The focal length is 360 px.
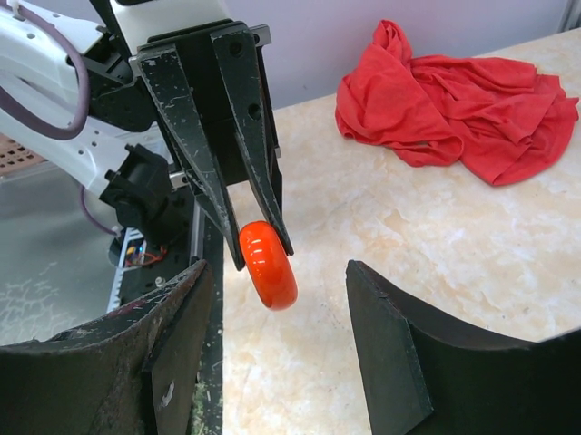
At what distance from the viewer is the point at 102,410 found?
6.0cm

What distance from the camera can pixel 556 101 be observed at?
51.1cm

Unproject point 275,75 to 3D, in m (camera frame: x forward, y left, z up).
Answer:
(0.682, 0.029, 0.279)

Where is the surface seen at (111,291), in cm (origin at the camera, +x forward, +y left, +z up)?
(50.9, 25.8, -10.2)

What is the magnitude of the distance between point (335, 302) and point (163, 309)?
1.157 feet

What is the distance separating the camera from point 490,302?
0.384m

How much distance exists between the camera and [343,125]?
0.594 metres

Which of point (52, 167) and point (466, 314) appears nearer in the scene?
point (466, 314)

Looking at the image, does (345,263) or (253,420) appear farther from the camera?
(345,263)

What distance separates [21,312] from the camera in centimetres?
52.1

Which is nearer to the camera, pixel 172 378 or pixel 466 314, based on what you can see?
pixel 172 378

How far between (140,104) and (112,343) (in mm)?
270

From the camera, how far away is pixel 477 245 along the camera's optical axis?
427 mm

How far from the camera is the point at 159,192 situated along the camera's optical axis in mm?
466

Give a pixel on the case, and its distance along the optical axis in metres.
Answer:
[269, 265], 0.175 metres

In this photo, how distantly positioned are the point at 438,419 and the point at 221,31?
0.190 m

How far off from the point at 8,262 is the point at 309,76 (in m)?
0.630

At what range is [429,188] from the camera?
0.494m
